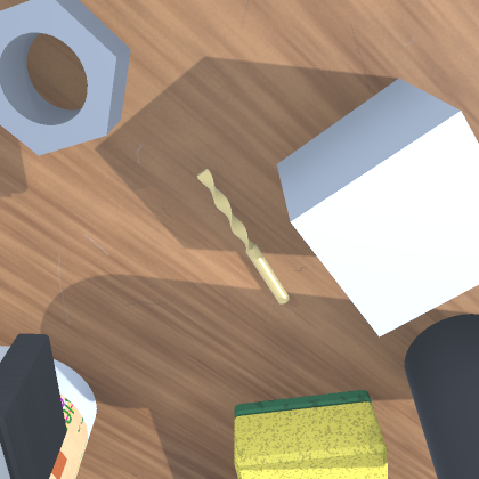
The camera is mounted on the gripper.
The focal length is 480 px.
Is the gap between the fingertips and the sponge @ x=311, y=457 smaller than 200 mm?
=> Yes.
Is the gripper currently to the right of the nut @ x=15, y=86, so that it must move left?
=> Yes.
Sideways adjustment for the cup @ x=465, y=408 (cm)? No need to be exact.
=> Right 7 cm.
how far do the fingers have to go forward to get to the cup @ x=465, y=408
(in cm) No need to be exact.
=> 5 cm.
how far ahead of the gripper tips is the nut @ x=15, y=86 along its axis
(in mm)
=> 85 mm.
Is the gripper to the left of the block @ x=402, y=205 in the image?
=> Yes.
